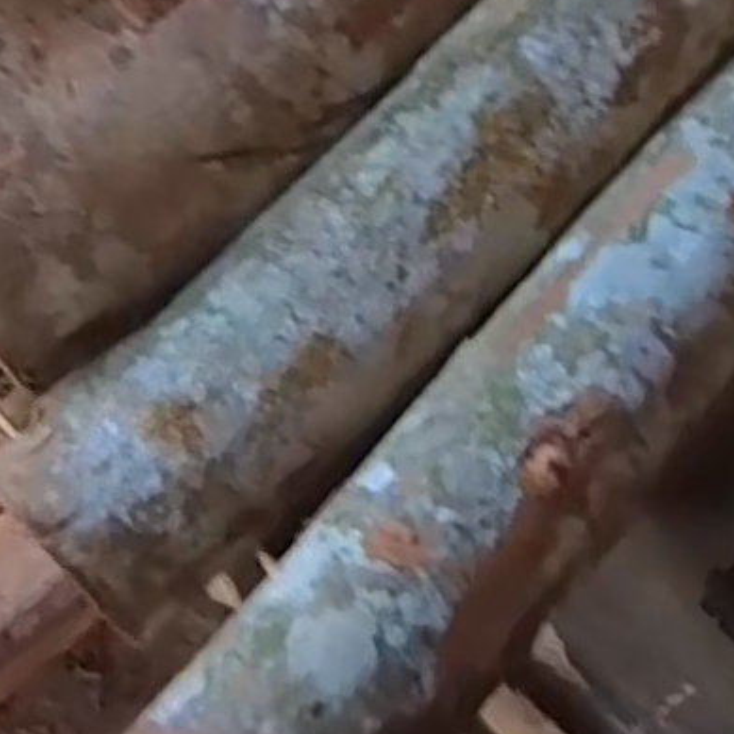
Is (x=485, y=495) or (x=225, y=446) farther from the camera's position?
(x=225, y=446)

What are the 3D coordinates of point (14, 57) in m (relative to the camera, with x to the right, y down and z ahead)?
(-0.194, -0.172, 0.622)

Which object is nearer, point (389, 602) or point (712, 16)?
point (389, 602)

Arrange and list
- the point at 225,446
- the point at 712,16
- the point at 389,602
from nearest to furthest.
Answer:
the point at 389,602, the point at 225,446, the point at 712,16

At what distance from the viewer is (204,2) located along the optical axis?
0.644m

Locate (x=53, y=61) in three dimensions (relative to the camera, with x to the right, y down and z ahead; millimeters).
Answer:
(-174, -172, 625)

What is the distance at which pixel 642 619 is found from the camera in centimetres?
105.7

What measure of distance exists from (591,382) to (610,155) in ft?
0.564

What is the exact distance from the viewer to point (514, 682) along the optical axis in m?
1.350

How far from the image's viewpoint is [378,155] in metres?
0.637

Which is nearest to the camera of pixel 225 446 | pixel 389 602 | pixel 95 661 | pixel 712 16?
pixel 389 602

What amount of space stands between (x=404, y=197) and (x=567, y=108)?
115 mm

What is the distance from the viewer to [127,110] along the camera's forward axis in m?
0.624

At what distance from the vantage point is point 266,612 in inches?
21.38

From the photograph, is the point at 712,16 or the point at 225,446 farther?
the point at 712,16

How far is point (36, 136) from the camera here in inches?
24.10

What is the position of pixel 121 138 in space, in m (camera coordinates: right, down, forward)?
(-0.136, -0.129, 0.623)

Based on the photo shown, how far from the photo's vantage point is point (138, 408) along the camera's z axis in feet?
1.998

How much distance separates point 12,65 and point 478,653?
1.344 feet

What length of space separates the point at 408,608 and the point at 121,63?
348 mm

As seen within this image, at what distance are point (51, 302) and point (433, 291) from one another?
21.6cm

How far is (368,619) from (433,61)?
341 millimetres

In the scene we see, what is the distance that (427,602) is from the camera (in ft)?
1.746
